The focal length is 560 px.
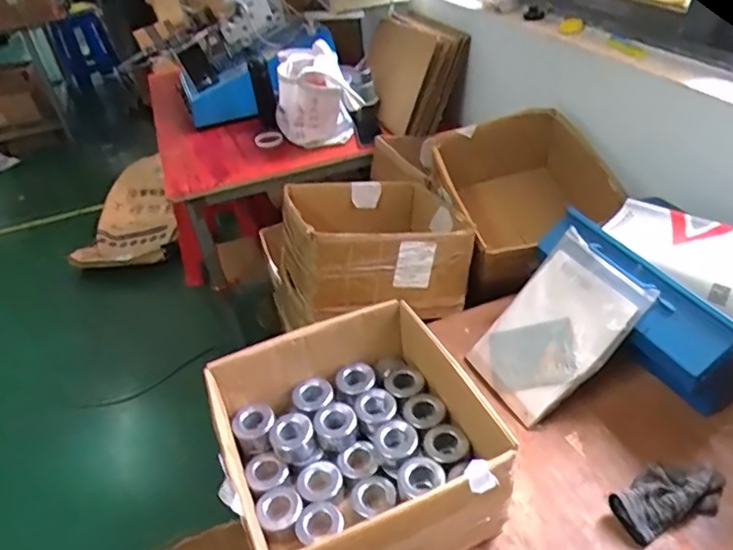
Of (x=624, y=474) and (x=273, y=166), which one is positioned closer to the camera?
(x=624, y=474)

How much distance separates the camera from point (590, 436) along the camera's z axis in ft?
2.789

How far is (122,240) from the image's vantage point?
252.9cm

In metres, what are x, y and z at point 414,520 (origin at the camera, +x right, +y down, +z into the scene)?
(0.053, 0.272, 0.624)

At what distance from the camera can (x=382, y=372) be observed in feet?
3.067

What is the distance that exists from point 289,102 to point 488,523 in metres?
1.245

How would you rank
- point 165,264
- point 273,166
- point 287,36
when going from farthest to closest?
point 165,264, point 287,36, point 273,166

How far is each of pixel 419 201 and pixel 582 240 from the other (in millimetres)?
494

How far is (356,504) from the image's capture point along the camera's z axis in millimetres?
773

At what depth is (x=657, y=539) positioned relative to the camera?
2.365 ft

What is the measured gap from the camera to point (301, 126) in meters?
1.647

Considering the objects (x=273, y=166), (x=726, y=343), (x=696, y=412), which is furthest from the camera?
(x=273, y=166)

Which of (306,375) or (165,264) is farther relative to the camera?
(165,264)

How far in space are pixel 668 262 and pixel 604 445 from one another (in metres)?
0.297

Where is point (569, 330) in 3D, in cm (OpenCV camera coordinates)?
(32.0, 8.7, 87.9)

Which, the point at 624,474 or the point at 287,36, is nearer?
the point at 624,474

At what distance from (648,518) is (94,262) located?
231.1cm

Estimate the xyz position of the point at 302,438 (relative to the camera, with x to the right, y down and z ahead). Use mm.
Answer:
(-93, 236, 814)

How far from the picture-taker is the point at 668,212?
0.928 meters

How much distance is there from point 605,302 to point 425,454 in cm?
35.5

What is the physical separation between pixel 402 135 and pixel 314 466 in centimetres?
109.0

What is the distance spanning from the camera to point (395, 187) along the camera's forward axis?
1305 millimetres

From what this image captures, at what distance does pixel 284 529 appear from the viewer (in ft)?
2.443
